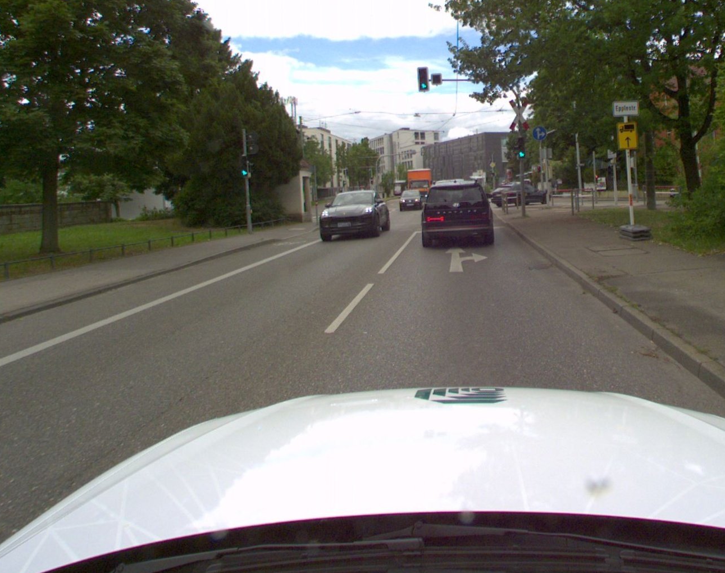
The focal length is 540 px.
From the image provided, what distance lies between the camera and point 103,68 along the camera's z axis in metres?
13.9

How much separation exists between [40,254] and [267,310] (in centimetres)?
1218

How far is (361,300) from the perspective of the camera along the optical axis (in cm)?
787

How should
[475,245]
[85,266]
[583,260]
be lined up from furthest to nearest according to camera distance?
[85,266] > [475,245] > [583,260]

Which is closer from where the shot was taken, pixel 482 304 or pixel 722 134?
pixel 482 304

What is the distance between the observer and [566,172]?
4664 cm

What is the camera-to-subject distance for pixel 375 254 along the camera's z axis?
13094mm

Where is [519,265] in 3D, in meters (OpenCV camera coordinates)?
(3.10, -0.39, 10.40)

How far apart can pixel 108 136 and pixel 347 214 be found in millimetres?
7163

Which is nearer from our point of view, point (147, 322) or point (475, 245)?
point (147, 322)

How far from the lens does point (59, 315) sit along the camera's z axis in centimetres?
929

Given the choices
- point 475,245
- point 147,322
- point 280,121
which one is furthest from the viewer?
point 280,121

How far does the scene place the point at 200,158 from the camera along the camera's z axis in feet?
84.4

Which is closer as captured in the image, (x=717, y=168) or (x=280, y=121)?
(x=717, y=168)

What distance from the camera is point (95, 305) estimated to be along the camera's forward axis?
9941 mm

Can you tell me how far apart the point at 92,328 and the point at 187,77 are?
1312 centimetres

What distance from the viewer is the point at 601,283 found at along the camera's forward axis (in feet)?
23.7

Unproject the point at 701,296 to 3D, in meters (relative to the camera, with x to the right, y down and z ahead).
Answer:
(3.92, 0.15, 5.89)

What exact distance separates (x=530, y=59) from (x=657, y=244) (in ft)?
24.3

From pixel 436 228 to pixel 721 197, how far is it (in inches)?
251

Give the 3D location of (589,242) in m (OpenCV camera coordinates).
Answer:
(4.98, -0.89, 11.30)

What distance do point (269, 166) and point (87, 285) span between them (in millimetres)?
16545

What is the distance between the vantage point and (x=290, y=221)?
30.3 metres
